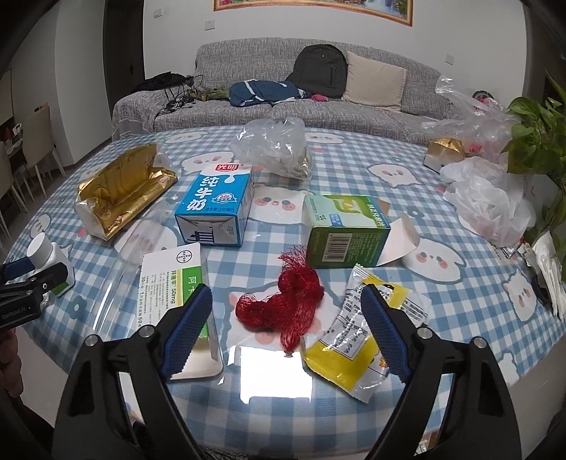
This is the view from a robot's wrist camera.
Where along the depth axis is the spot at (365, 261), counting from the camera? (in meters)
0.202 m
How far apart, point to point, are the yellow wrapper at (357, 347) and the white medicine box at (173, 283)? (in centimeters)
15.0 cm
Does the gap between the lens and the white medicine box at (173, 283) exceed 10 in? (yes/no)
no
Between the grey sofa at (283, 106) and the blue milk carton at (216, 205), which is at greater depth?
the grey sofa
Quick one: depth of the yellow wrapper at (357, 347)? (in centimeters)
13.4 cm
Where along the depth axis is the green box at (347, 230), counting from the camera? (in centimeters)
18.0 cm
